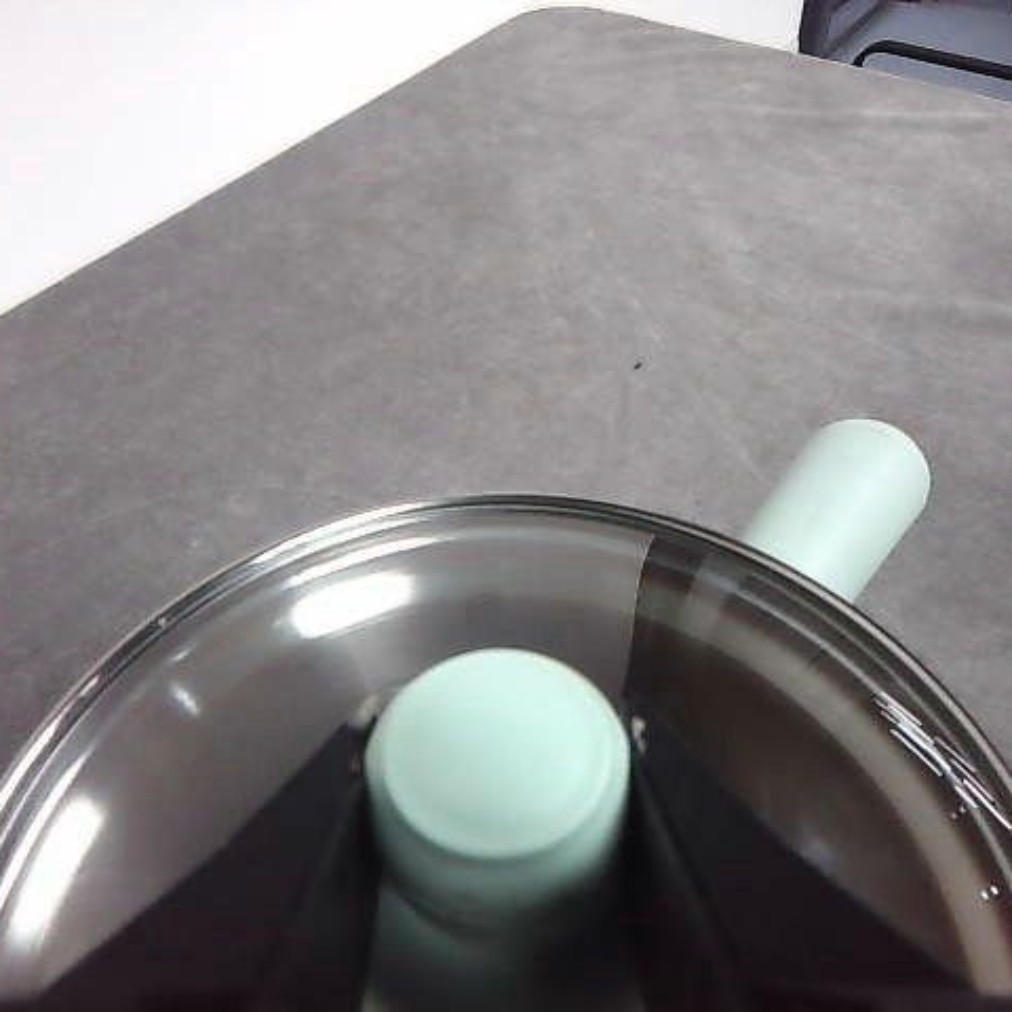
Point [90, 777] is 13.9 centimeters above the table.
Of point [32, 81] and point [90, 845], point [32, 81] is lower.
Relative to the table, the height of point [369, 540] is 14.2 centimeters.
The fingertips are 17.2 centimeters off the table.
